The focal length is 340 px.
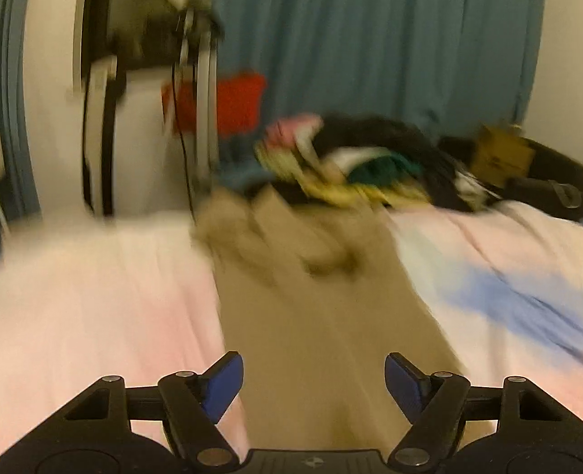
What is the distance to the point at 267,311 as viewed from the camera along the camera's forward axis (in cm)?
33.4

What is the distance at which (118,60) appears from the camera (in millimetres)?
1238

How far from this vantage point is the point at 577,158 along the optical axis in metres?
1.320

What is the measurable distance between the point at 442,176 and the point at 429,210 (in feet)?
2.160

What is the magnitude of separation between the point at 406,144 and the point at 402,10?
2.417 ft

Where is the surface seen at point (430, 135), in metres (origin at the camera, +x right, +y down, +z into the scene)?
(0.678, -0.526, 1.540)

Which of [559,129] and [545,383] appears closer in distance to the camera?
[545,383]

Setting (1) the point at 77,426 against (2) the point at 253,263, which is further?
(2) the point at 253,263

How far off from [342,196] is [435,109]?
788mm

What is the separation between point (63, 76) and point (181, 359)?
5.155 ft

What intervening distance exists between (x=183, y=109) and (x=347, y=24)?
2.675 ft

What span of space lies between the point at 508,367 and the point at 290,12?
56.46 inches

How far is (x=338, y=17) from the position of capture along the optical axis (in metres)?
1.206

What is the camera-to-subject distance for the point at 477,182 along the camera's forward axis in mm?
1348

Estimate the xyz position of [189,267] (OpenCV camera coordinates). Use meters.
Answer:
(-0.126, 0.036, 0.402)

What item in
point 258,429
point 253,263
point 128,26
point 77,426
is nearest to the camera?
point 77,426

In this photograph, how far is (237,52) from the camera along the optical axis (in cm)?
125.2

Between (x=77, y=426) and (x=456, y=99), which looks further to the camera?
(x=456, y=99)

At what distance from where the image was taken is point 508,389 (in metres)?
0.073

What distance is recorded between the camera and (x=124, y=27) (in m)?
1.180

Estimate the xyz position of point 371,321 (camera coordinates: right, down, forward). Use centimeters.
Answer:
(8.2, 8.6, 33.4)

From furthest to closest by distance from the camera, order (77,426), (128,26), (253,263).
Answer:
1. (128,26)
2. (253,263)
3. (77,426)

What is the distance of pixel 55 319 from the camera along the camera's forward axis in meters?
0.300
